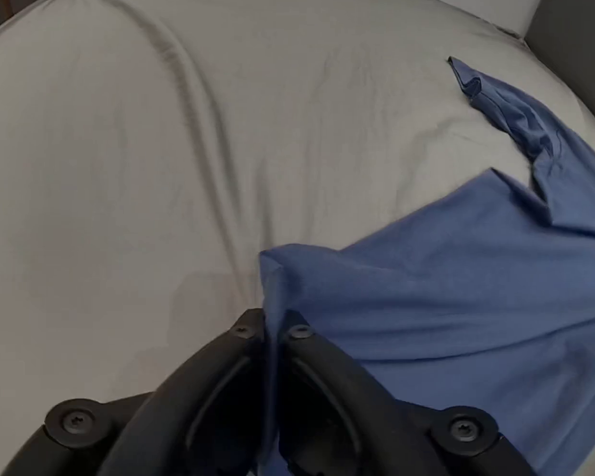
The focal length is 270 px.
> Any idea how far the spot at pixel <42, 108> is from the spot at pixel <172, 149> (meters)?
It's about 0.159m.
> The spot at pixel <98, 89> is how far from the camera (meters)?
Close to 0.170m.
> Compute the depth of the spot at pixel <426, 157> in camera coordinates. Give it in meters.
Roughly 0.195m from the viewpoint.
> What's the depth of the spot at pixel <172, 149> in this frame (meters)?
It's about 0.154m away.
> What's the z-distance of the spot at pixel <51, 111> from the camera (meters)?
It's about 0.151m away.
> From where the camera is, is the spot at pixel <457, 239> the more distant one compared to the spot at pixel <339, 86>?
No.
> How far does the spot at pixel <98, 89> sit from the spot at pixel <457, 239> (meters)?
Somewhere around 0.306m.
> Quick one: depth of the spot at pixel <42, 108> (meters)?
Roughly 0.152m.
